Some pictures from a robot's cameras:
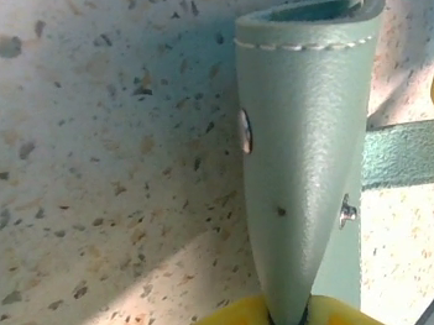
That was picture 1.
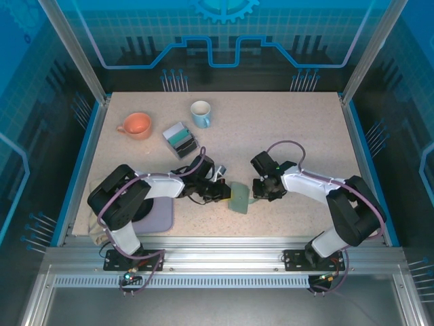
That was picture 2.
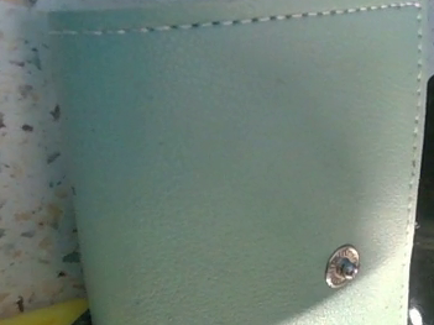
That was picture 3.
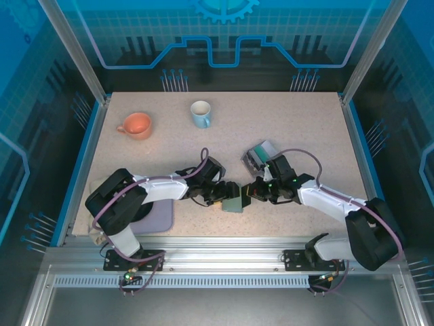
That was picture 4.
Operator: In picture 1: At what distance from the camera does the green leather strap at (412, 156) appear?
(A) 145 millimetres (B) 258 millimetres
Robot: A
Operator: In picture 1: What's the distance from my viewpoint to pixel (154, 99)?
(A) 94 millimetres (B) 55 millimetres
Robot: A
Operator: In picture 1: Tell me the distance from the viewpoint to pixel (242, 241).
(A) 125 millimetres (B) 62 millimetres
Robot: A
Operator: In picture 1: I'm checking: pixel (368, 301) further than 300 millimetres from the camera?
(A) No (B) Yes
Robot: A
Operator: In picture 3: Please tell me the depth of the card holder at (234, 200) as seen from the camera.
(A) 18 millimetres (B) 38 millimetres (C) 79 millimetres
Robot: C
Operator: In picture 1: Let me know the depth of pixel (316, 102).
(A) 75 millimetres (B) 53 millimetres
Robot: A
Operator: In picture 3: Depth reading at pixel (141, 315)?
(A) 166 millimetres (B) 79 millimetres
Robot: B
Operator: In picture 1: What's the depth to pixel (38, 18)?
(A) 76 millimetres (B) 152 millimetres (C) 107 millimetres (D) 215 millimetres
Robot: A
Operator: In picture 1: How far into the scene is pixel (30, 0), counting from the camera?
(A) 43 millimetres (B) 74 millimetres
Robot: B
